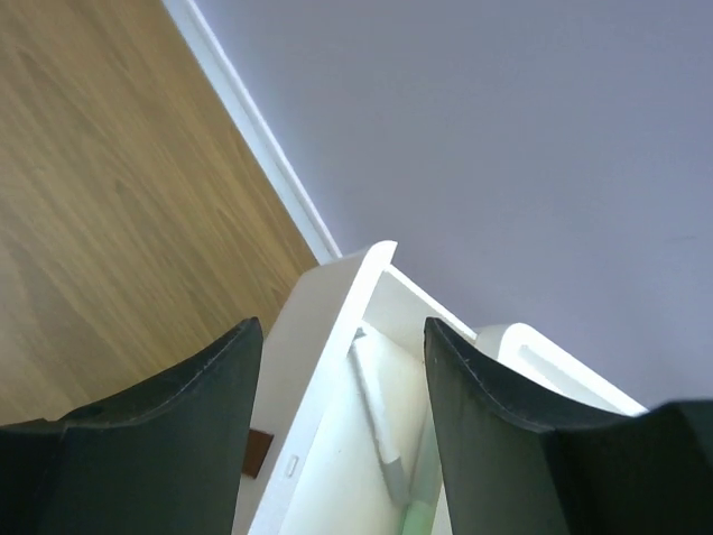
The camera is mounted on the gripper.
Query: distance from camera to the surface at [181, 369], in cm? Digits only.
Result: 10.0
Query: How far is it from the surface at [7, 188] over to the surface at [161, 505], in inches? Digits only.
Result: 14.1
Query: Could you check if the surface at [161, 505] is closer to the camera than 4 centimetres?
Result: no
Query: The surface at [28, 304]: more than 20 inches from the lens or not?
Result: no
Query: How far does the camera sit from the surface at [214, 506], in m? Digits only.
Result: 0.099
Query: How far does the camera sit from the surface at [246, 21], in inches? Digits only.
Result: 17.4
